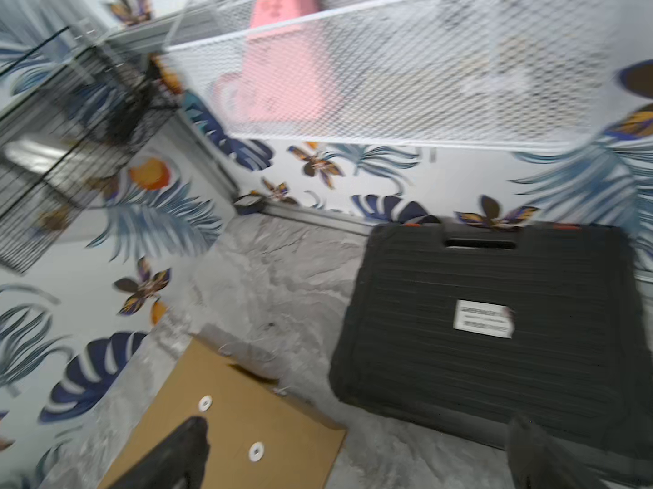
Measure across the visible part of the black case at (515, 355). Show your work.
Real span ~ 28.8 cm
Opposite edges: (490, 444), (552, 225)
Span in pixels = sqrt((552 - 490)**2 + (444 - 225)**2) = 228 px
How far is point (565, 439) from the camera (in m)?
0.312
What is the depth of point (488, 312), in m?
0.403
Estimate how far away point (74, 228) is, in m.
0.597
